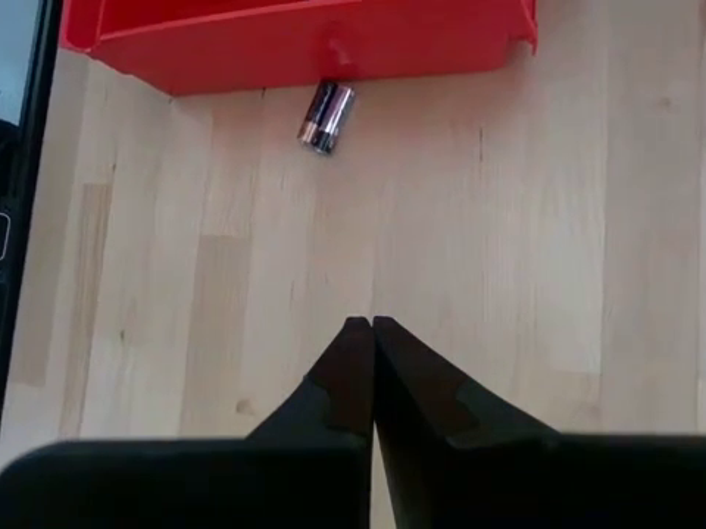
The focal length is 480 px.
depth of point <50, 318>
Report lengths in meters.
0.401
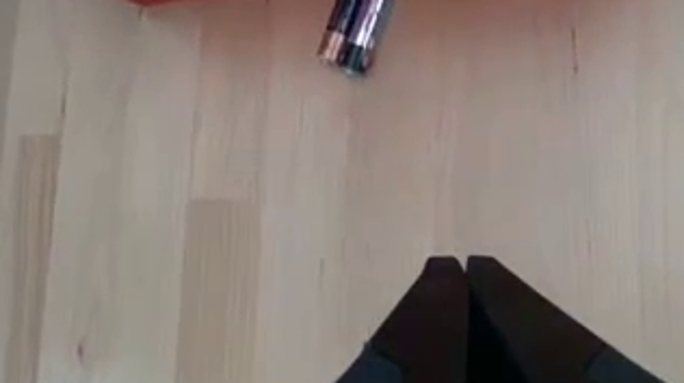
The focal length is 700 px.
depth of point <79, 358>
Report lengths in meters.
0.407
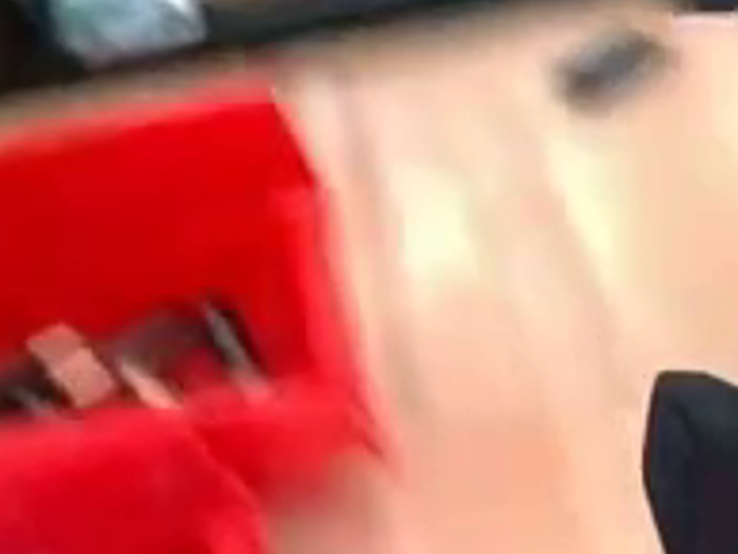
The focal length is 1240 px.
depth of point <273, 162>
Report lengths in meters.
0.388
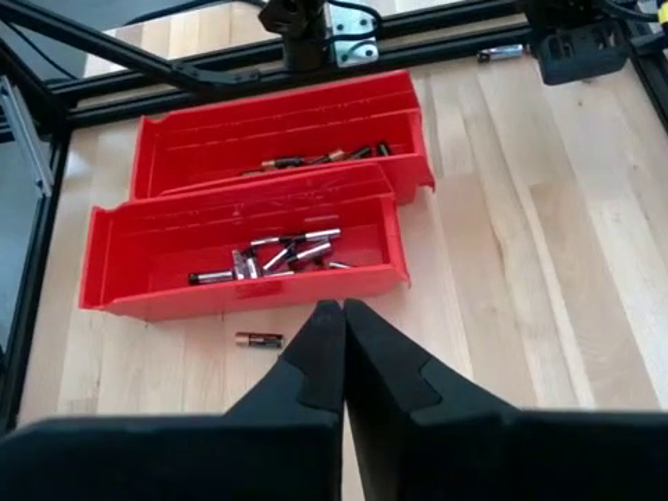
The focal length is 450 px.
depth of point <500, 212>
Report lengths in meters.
0.486
